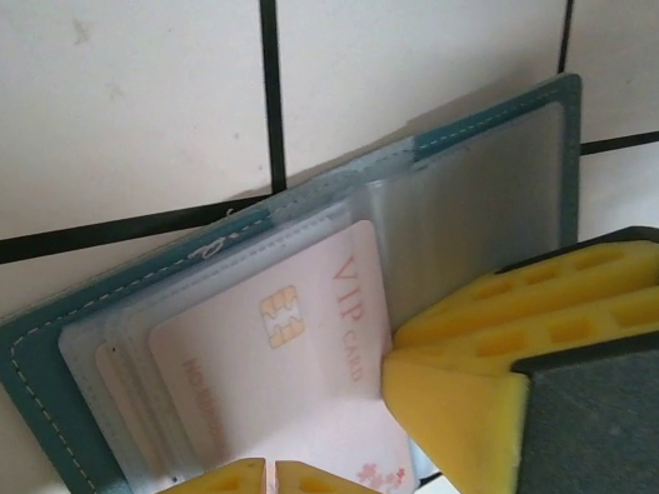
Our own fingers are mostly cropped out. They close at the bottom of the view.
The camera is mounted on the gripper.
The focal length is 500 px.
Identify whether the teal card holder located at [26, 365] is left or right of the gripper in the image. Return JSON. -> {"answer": "left"}
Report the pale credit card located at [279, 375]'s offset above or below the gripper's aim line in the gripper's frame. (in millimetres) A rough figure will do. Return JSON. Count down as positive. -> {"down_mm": -8}
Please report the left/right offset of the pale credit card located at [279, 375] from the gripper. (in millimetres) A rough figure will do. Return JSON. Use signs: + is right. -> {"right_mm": 2}
